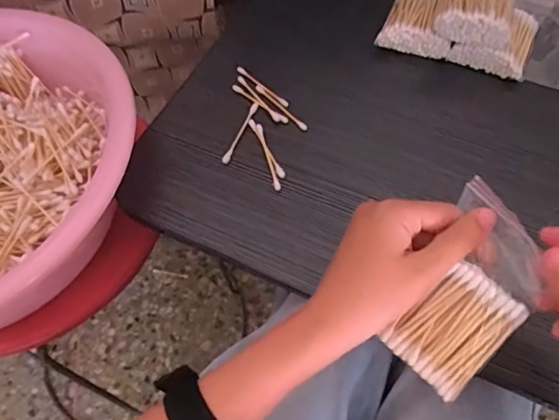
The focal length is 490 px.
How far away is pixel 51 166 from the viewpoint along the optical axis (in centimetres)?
42.3

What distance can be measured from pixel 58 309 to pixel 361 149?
303 mm

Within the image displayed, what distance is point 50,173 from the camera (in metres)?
0.419

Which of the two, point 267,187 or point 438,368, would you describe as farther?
point 267,187

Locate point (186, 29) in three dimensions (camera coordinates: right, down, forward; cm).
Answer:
(-12.7, -24.5, 66.7)

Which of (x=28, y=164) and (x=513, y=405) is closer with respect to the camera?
(x=513, y=405)

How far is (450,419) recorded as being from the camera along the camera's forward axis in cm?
33.3

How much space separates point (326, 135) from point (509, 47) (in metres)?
0.177

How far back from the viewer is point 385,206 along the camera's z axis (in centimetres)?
28.6

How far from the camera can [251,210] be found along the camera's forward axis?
0.405m

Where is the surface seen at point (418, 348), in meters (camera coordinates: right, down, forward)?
(0.084, 0.084, 0.296)

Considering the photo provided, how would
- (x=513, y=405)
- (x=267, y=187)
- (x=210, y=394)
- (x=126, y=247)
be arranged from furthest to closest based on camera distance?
(x=126, y=247), (x=267, y=187), (x=513, y=405), (x=210, y=394)

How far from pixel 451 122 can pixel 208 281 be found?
599 millimetres

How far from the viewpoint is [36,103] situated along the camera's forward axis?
467mm

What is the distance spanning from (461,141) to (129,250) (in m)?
0.315

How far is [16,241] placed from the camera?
398mm

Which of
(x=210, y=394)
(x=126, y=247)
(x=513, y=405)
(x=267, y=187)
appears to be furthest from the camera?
(x=126, y=247)

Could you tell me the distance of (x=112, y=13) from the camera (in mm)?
638

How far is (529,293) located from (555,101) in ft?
0.763

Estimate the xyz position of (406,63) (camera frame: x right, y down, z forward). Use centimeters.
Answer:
(12.4, -14.3, 48.1)

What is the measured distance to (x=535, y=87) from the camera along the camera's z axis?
1.448 feet

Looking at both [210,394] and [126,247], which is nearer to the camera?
[210,394]

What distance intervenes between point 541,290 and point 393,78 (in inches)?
10.39
